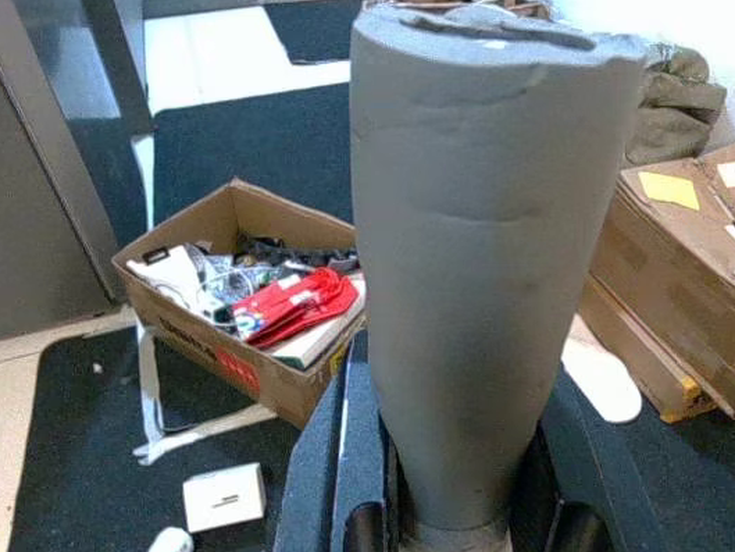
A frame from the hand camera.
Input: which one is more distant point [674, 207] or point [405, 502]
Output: point [674, 207]
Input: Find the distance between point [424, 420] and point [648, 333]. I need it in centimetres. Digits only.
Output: 96.0
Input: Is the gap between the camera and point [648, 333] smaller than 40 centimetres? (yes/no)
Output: No.
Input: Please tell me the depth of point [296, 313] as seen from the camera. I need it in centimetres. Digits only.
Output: 89.9
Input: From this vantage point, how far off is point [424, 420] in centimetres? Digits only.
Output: 6.7
